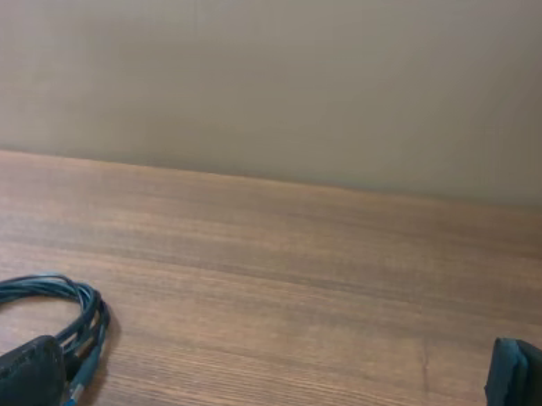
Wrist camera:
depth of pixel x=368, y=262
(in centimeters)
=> About 46.4 centimeters.
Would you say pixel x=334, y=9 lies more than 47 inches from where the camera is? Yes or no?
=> no
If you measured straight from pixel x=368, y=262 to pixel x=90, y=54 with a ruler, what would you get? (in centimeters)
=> roughly 46.7 centimeters
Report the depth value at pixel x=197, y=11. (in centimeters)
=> Its depth is about 57.2 centimeters.
